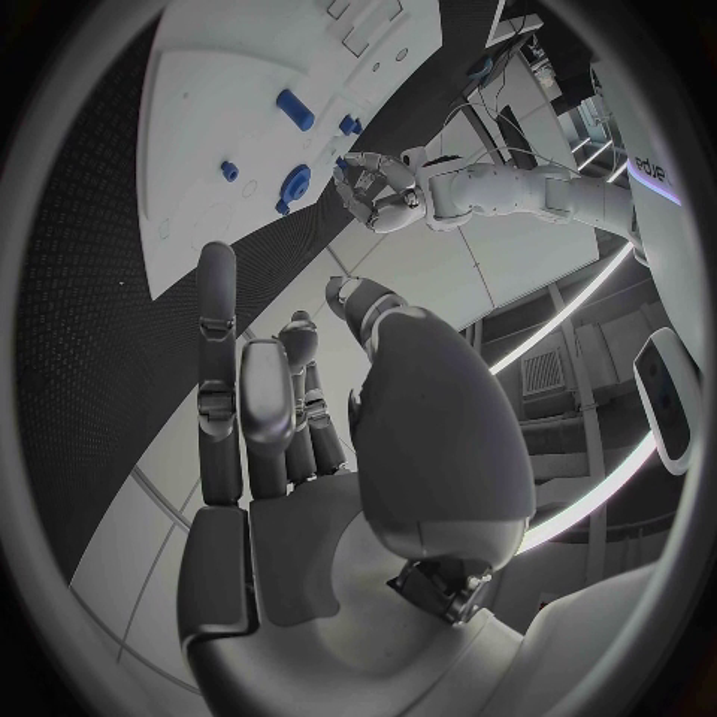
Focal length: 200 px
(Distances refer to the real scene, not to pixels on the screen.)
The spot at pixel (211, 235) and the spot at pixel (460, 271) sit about 1693 mm from each other.
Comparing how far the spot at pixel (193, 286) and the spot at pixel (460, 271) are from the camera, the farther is the spot at pixel (460, 271).
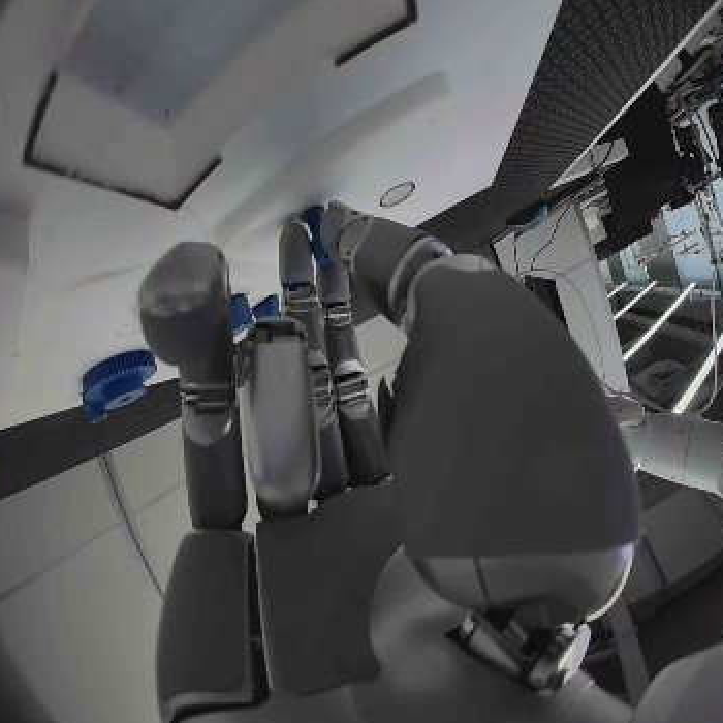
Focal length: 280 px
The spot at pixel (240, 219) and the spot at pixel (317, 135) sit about 46 mm from each other.
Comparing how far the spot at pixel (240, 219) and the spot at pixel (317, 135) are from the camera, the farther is the spot at pixel (240, 219).
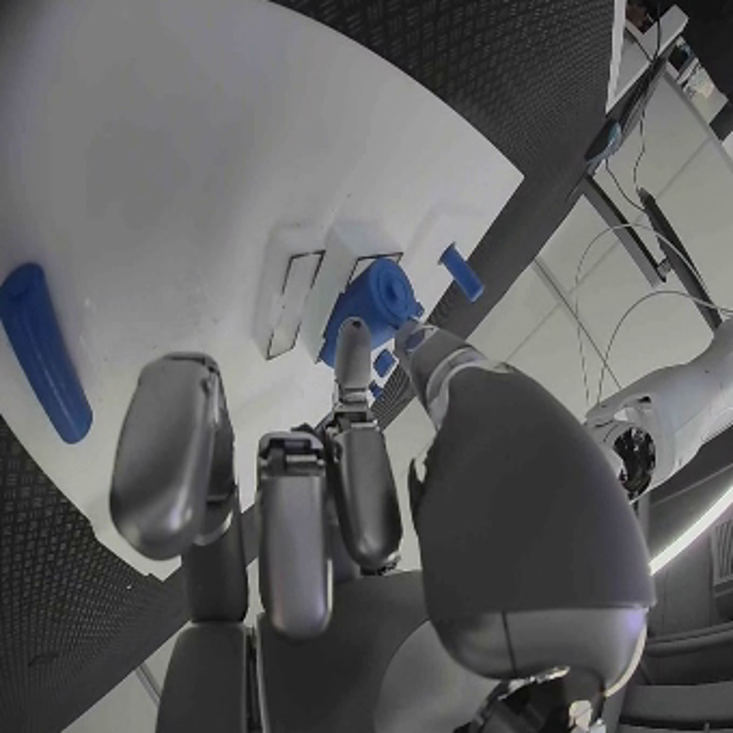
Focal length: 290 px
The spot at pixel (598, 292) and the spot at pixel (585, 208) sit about 372 mm from each other.
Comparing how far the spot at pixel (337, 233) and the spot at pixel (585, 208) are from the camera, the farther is the spot at pixel (585, 208).
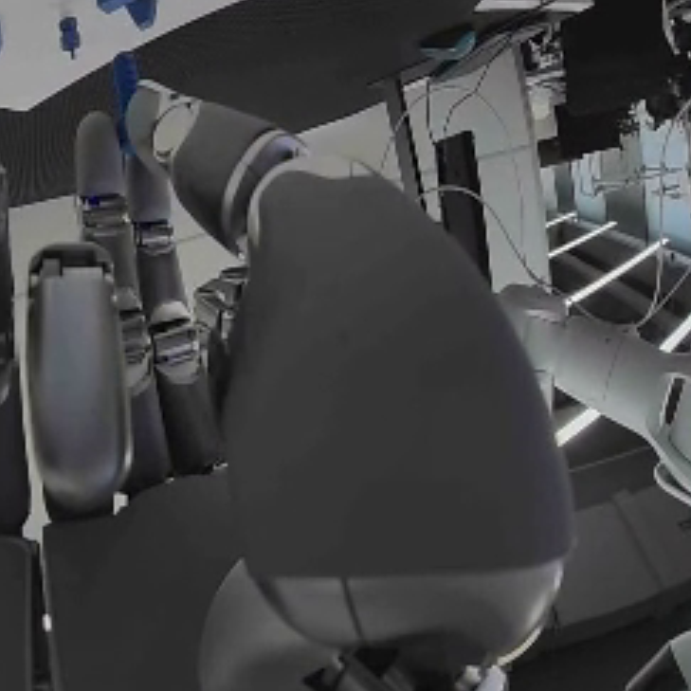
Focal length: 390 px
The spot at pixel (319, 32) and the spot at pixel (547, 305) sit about 411 mm from each other.
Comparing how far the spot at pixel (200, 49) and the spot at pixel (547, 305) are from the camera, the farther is the spot at pixel (547, 305).
